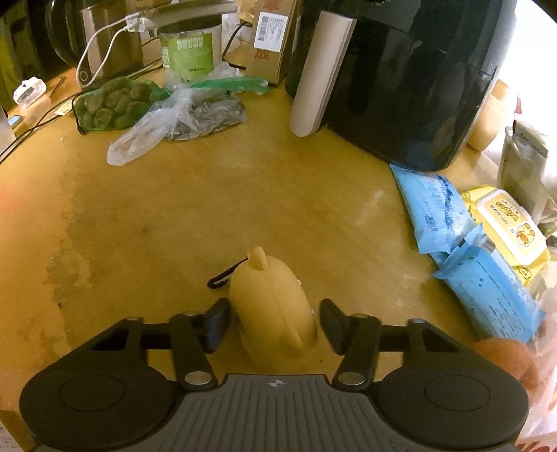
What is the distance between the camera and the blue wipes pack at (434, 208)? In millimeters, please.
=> It's about 219 millimeters away.
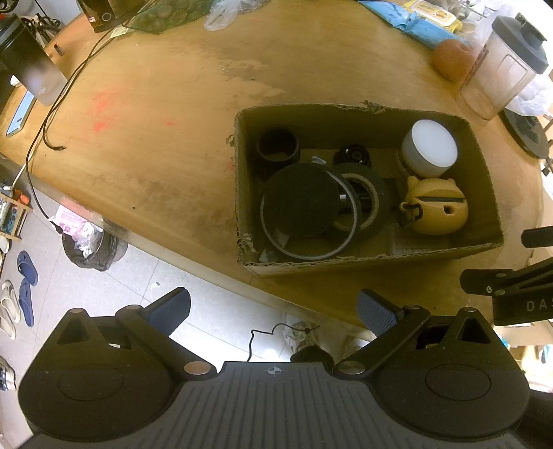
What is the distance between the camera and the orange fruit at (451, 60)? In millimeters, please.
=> It's about 278 millimeters away.
